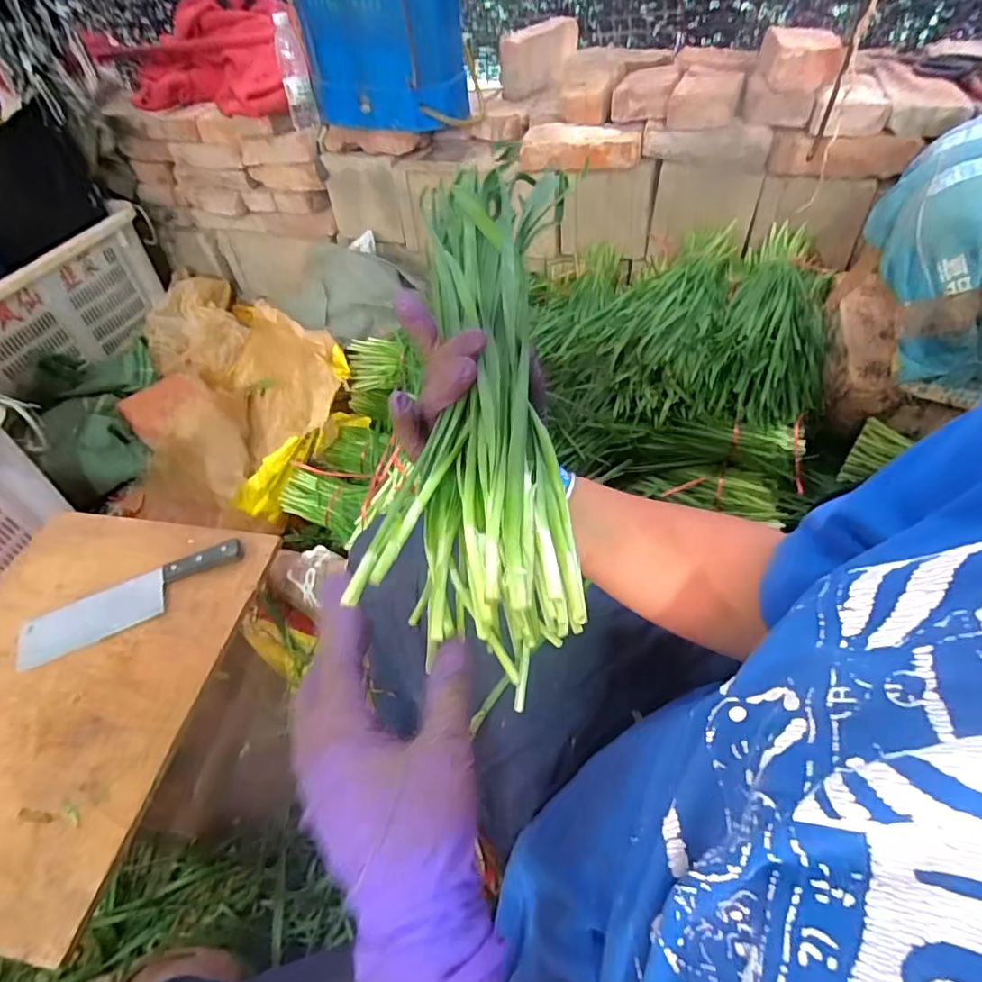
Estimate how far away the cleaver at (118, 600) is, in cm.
69.0
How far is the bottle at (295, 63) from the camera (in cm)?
133.2
